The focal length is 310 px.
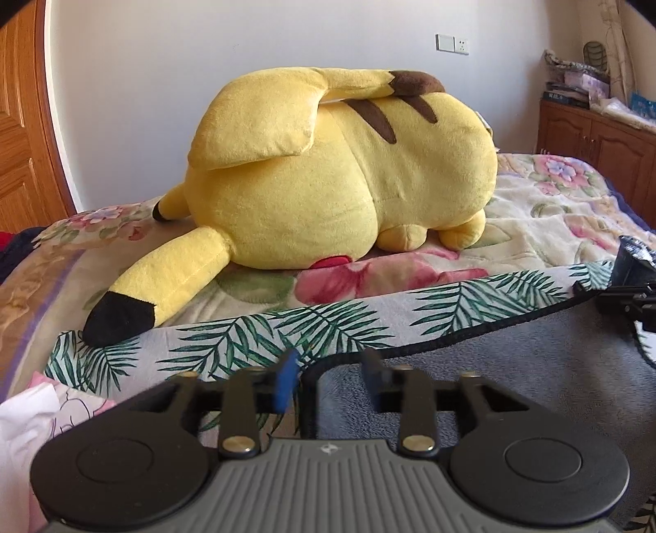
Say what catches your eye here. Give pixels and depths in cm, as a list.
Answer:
- big yellow plush toy (340, 176): 27.4 cm
- grey towel (512, 369): 16.5 cm

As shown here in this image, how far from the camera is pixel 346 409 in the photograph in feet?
0.506

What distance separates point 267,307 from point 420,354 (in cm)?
14.7

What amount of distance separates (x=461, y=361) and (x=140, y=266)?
0.846 feet

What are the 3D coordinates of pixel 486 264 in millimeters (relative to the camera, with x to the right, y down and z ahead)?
(174, -22, 311)

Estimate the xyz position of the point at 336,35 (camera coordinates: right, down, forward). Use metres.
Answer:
(0.020, -0.966, 0.893)

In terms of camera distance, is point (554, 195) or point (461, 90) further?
point (461, 90)

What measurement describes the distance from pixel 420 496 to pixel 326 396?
0.121 metres

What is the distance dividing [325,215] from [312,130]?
80mm

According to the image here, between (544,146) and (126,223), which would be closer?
(126,223)

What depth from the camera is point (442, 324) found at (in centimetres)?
21.4

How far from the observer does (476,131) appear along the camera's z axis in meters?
0.283

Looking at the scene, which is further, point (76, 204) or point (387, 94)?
point (76, 204)

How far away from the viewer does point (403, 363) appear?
0.178 metres

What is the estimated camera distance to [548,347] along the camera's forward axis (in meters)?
0.173

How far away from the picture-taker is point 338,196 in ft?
0.904

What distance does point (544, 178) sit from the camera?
0.534m

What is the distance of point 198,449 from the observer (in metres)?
0.055
